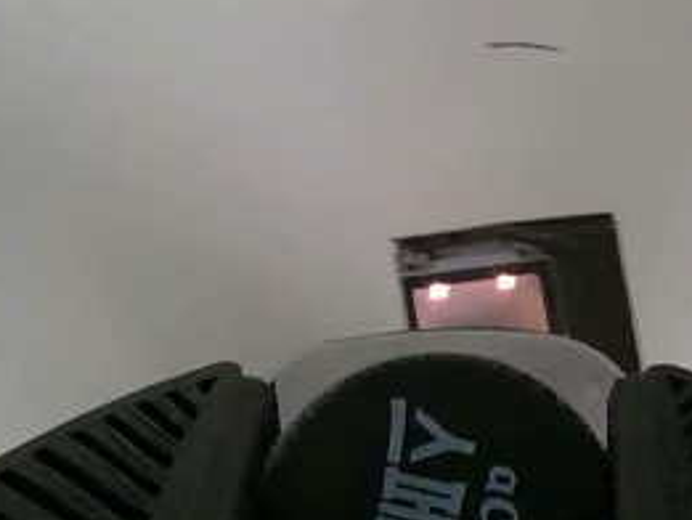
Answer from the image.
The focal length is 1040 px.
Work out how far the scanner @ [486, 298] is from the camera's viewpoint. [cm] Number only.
30.7

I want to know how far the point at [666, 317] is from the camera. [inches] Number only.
12.2

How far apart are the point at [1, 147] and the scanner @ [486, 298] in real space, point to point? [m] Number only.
0.143

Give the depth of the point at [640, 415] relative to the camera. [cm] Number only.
10.8

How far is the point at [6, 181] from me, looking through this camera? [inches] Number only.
12.0

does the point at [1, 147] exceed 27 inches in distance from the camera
No

